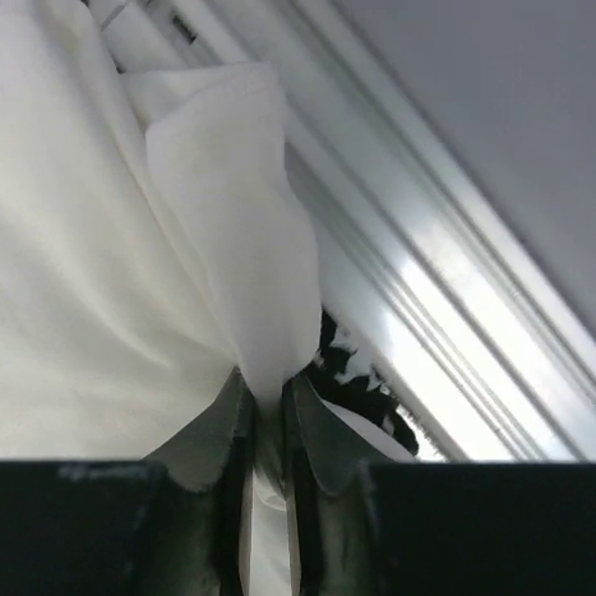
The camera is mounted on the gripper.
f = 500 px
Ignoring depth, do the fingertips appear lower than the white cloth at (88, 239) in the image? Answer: yes
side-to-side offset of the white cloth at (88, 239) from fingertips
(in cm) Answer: left: 5.4 cm
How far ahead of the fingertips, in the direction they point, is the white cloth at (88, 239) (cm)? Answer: 3.3 cm
